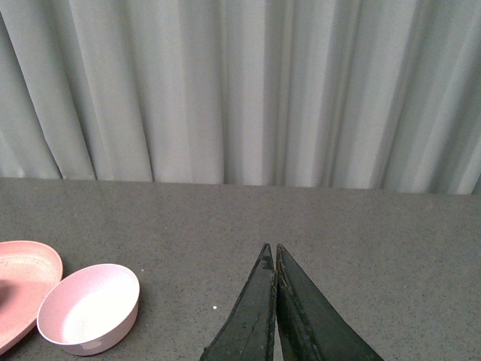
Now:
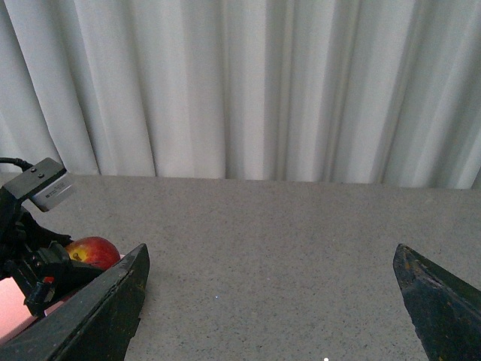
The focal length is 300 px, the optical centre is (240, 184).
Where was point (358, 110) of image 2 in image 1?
[357, 115]
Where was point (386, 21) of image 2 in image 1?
[387, 26]
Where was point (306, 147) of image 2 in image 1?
[305, 152]
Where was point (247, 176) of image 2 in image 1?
[246, 181]
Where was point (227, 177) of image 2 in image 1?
[225, 182]
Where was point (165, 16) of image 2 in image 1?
[163, 19]
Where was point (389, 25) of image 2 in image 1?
[390, 29]
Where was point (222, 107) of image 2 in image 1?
[221, 112]
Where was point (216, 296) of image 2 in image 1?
[214, 307]
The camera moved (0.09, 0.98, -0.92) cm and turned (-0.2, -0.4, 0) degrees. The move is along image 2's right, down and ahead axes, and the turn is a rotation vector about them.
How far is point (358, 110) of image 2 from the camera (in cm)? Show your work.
Match in image 1: (357, 115)
Lens distortion: small
Without the rotation = (357, 115) rotated by (0.2, 0.4, 0) degrees = (360, 114)
Parallax in y = 114 - 110 = 4 px, too small to triangulate
Estimated depth ≈ 65.9 cm
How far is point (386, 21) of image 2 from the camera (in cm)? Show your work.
Match in image 1: (387, 26)
Lens distortion: small
Without the rotation = (387, 26) rotated by (0.2, 0.4, 0) degrees = (390, 24)
Parallax in x = 390 - 386 = 4 px, too small to triangulate
Estimated depth ≈ 55.4 cm
